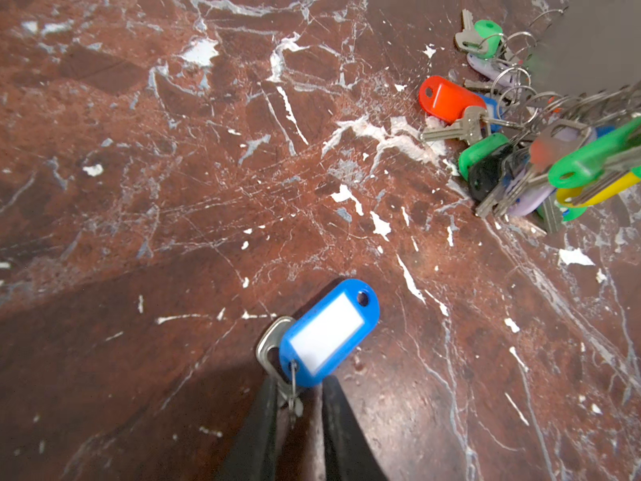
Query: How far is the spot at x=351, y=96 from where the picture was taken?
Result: Roughly 161 mm
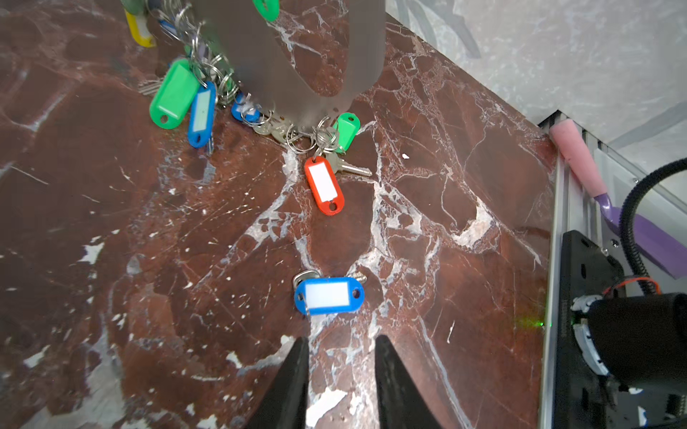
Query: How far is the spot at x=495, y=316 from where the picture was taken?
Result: Roughly 203 mm
